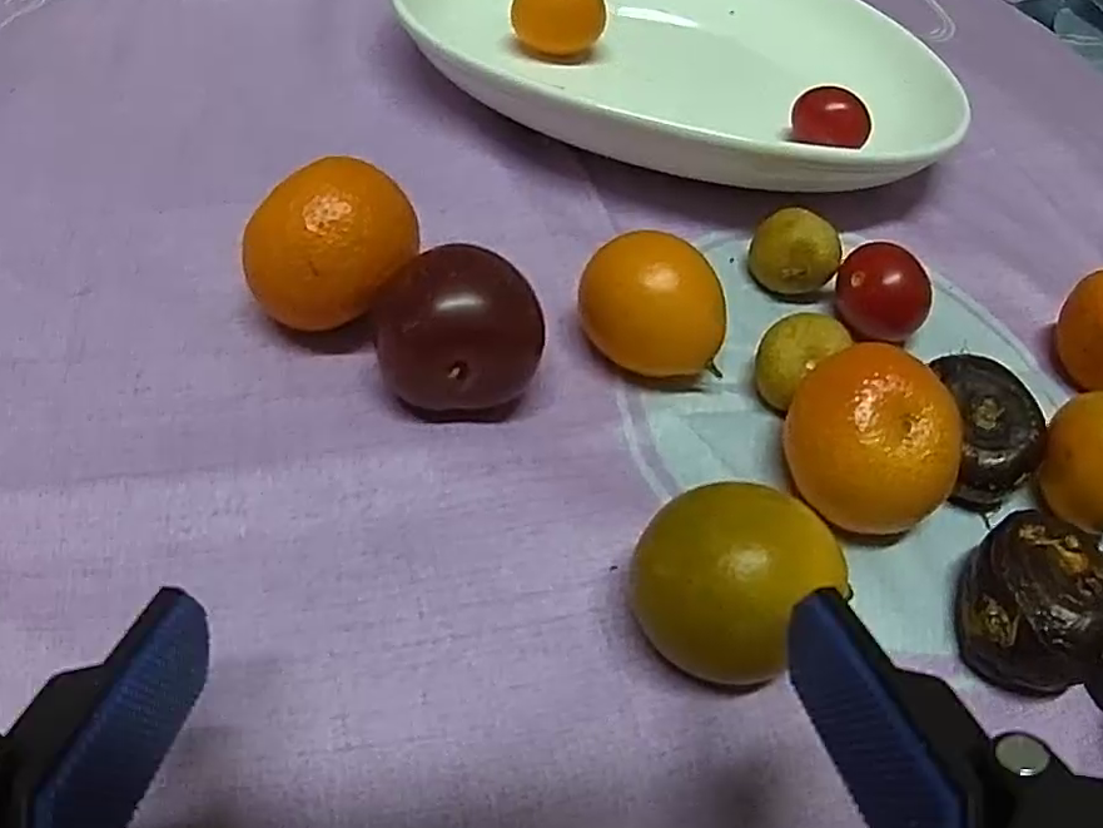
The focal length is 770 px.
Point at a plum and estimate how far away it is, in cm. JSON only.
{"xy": [457, 328], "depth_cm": 16.3}
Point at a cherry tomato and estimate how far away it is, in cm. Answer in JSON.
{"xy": [830, 118], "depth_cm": 25.0}
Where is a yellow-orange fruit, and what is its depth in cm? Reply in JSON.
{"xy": [731, 579], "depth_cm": 12.4}
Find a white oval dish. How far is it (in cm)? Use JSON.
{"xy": [932, 84], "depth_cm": 29.7}
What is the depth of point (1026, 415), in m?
0.169
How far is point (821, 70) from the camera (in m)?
0.337
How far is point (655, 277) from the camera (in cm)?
18.0
